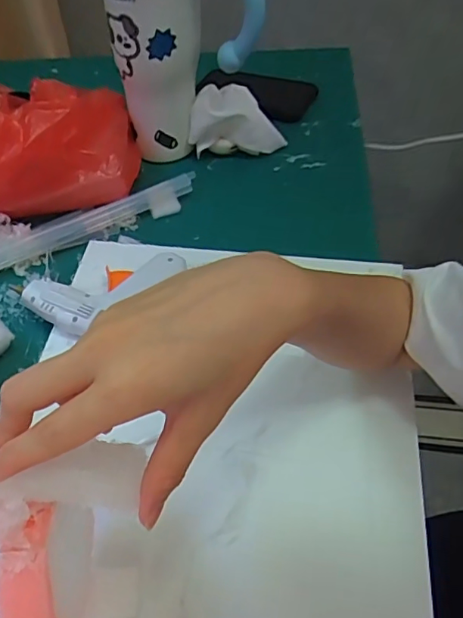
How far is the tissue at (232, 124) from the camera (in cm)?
58.7
